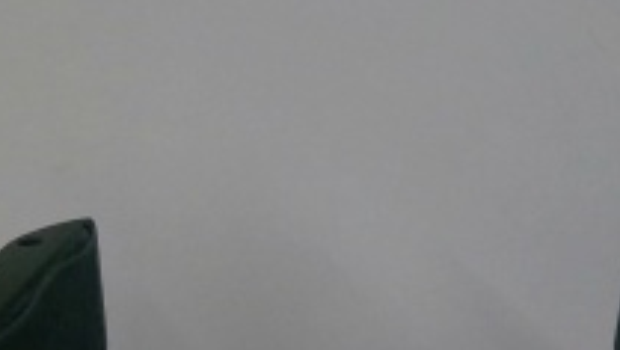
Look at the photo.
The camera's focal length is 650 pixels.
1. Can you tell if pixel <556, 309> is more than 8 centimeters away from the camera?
yes
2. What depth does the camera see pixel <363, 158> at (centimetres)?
I'd say 18.1 centimeters.
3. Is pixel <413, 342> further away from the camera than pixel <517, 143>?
no
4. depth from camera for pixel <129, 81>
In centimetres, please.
Depth: 18.6 centimeters.
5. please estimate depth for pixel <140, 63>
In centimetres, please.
19.3 centimeters.
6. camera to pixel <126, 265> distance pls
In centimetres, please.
It's 14.5 centimeters away.
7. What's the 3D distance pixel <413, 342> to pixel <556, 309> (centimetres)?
Around 3.9 centimeters.
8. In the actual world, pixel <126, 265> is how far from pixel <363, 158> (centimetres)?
Just about 7.1 centimeters.
